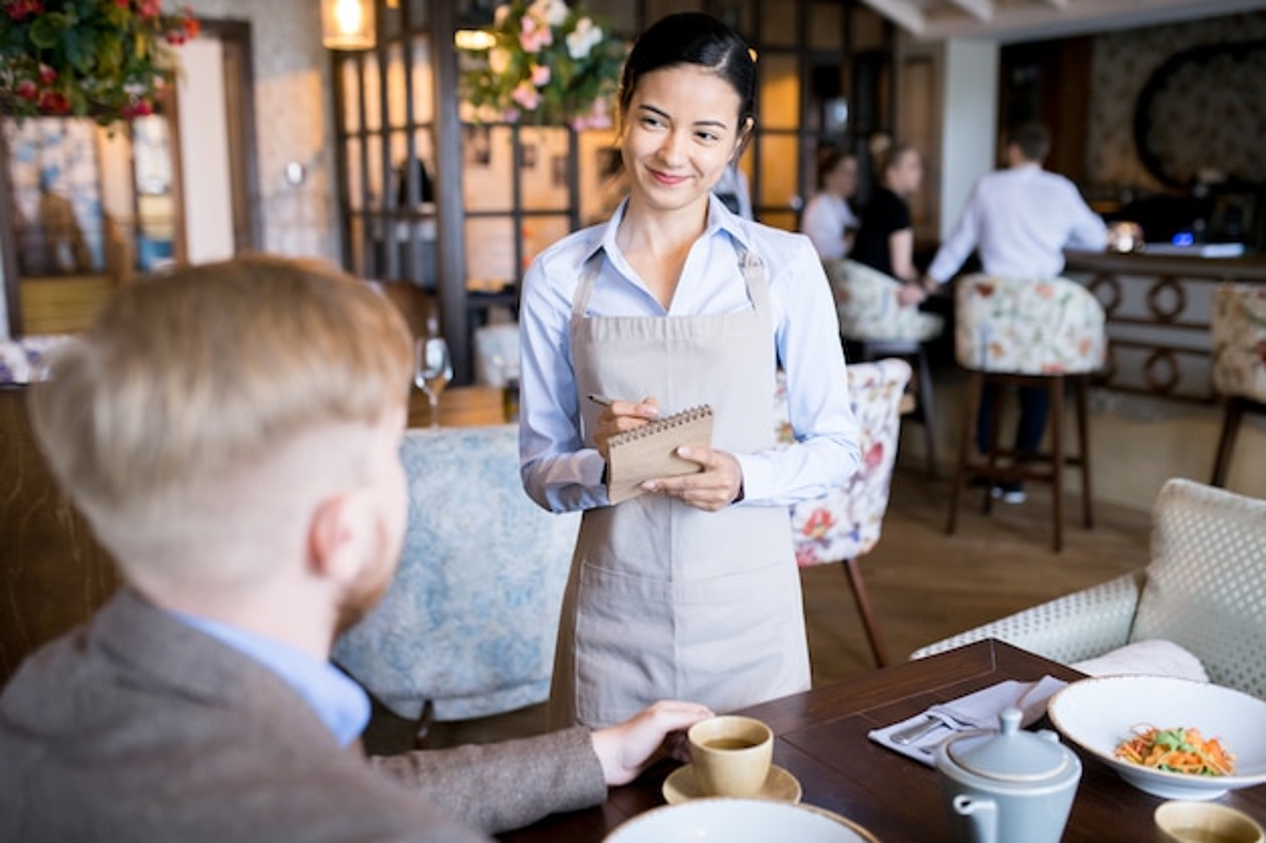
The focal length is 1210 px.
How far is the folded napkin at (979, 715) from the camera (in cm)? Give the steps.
Edges: (892, 751), (1066, 682)
Real size: about 20.8 cm
Apparent size = sqrt((1066 - 892)^2 + (751 - 682)^2) = 187 px
Distance = focal length * real size / apparent size = 1210 * 20.8 / 187 = 134.6 cm
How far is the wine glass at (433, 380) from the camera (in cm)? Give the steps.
Edges: (440, 336), (430, 423)
Real size: about 23.0 cm
Apparent size = sqrt((440 - 430)^2 + (423 - 336)^2) = 88 px
Distance = focal length * real size / apparent size = 1210 * 23.0 / 88 = 316.2 cm
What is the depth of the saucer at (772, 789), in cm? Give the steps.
Edges: (662, 785), (800, 784)
Real size: about 13.2 cm
Apparent size = sqrt((800 - 662)^2 + (785 - 784)^2) = 138 px
Distance = focal length * real size / apparent size = 1210 * 13.2 / 138 = 115.7 cm
